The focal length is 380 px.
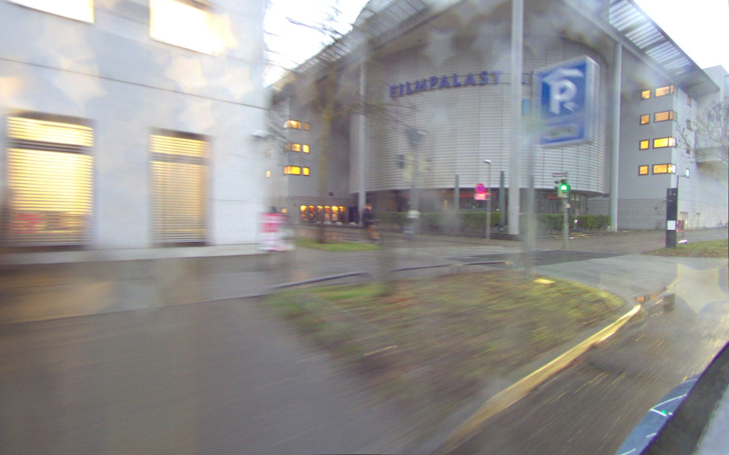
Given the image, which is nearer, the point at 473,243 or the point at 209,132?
the point at 209,132

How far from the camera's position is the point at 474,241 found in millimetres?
20968

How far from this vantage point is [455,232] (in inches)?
1036

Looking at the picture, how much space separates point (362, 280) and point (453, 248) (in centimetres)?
888

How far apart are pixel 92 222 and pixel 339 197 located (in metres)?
45.1

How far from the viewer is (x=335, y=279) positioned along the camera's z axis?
23.6 feet

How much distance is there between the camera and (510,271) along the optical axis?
878 cm

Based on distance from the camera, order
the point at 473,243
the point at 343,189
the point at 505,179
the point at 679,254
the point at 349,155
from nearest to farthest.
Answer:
1. the point at 679,254
2. the point at 473,243
3. the point at 505,179
4. the point at 349,155
5. the point at 343,189

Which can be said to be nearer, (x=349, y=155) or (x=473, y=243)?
(x=473, y=243)

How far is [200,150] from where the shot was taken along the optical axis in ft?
33.8

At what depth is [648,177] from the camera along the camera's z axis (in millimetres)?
44315

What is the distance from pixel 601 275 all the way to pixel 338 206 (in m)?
44.9

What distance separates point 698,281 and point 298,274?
31.8 feet

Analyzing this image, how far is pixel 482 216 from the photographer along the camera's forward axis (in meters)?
24.8

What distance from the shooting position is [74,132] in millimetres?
8665

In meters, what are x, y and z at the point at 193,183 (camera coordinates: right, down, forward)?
(-4.68, -1.07, 10.60)

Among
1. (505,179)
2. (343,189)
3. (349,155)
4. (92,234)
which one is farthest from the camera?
(343,189)

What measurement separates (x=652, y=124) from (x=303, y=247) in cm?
4890

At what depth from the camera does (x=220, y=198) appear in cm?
1046

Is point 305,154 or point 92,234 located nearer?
point 92,234

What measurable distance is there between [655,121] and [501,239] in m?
36.6

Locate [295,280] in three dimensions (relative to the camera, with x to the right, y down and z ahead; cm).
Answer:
(-122, 105, 714)

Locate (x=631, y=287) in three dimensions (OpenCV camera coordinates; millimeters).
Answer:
(6040, 1372, 8386)
